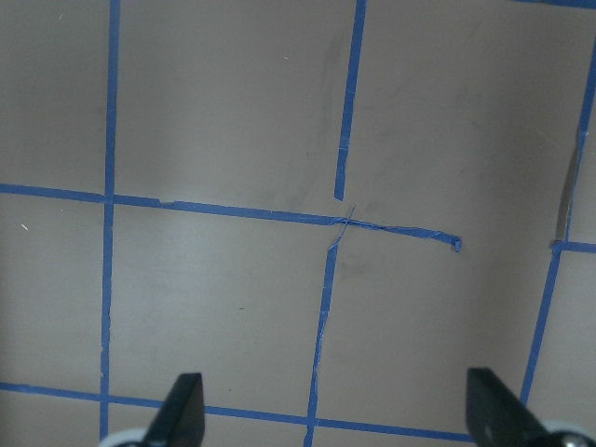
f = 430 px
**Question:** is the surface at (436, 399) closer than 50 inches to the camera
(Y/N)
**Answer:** Y.

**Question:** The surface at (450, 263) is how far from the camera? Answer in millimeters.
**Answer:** 468

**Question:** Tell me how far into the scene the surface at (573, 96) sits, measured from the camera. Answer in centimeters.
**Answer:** 43.3

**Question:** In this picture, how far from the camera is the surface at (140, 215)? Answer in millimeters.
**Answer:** 470

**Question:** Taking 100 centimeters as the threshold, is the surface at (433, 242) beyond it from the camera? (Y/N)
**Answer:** N.

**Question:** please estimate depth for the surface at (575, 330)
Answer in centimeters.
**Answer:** 47.8

